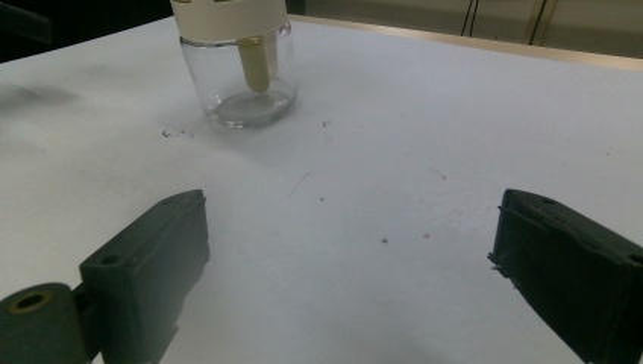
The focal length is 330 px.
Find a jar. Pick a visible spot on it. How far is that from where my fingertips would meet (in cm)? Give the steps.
Where the fingertips would meet: at (347, 200), depth: about 11.2 cm
Jar: at (240, 72), depth: about 23.8 cm
Forward = object depth - fingertip depth = 23.8 - 11.2 = 12.6 cm
Right of the fingertips: about -6.7 cm
Down from the fingertips: about -8.6 cm
Total distance = sqrt(forward^2 + right^2 + down^2) = sqrt(12.6^2 + (-6.7)^2 + (-8.6)^2) = 16.7 cm
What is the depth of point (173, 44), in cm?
45.4
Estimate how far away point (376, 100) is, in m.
0.285
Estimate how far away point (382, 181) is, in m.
0.204
